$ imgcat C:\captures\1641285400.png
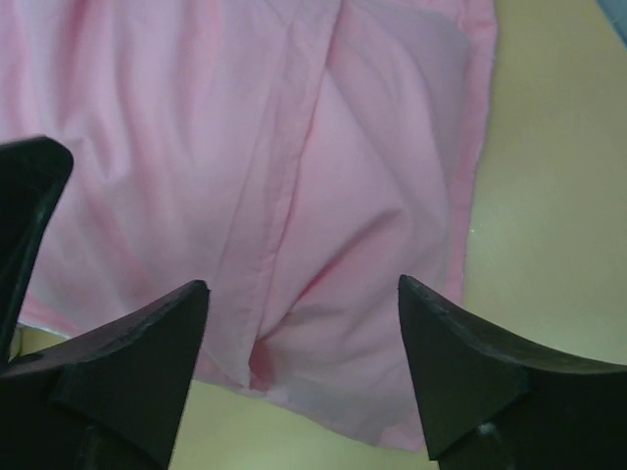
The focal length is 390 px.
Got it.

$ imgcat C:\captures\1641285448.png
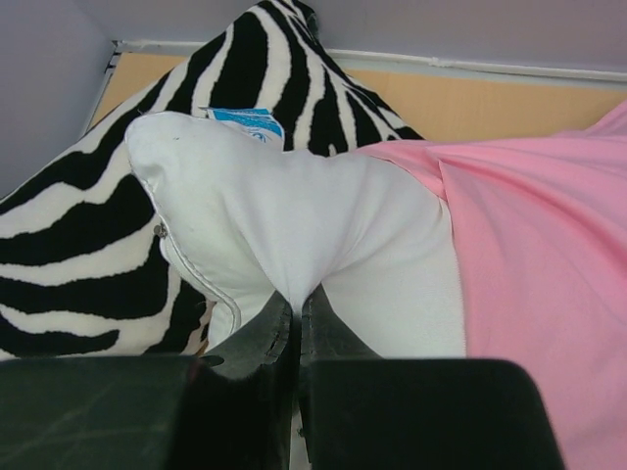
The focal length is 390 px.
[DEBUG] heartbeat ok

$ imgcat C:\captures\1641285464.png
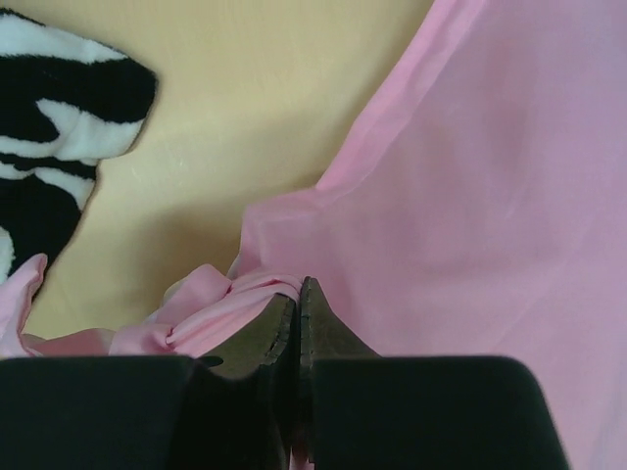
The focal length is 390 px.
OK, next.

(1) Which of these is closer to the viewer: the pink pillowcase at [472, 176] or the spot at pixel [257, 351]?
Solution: The spot at pixel [257, 351], I think.
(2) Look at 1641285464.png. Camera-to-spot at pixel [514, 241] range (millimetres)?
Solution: About 317 mm.
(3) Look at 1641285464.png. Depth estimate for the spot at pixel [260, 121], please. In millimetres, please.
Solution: Roughly 299 mm from the viewpoint.
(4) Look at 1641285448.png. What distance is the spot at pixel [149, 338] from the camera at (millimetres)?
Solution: Roughly 447 mm.
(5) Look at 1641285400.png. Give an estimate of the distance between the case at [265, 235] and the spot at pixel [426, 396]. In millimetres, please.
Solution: Around 137 mm, point to point.
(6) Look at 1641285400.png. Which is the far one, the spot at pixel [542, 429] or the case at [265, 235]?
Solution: The more distant is the case at [265, 235].
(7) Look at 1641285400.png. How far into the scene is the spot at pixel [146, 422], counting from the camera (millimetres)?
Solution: 96 mm, roughly.
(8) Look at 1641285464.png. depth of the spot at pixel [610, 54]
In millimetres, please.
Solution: I'd say 283 mm.
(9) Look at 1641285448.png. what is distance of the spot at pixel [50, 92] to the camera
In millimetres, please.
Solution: It's roughly 661 mm from the lens.
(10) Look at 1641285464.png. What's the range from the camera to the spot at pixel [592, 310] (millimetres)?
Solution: The spot at pixel [592, 310] sits about 324 mm away.
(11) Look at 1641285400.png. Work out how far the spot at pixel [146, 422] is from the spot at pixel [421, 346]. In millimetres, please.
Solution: ~79 mm
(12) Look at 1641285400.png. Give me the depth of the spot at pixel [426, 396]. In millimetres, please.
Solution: 113 mm.
